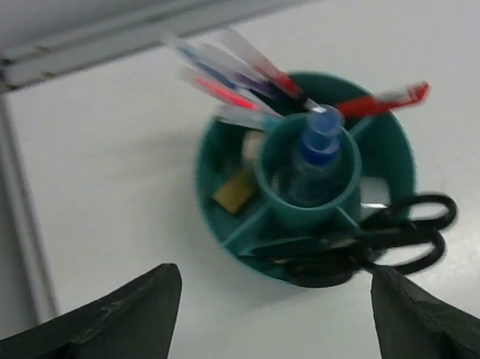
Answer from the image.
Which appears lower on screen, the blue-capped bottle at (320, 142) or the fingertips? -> the fingertips
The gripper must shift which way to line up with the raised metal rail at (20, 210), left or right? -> left
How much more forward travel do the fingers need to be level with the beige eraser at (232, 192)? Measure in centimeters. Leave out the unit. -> 15.0
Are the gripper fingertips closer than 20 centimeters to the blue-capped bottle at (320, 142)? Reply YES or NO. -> YES
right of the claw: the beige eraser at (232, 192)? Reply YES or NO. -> NO
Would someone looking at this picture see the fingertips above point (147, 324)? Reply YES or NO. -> YES
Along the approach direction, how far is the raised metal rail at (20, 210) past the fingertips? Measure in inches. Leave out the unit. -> 7.1
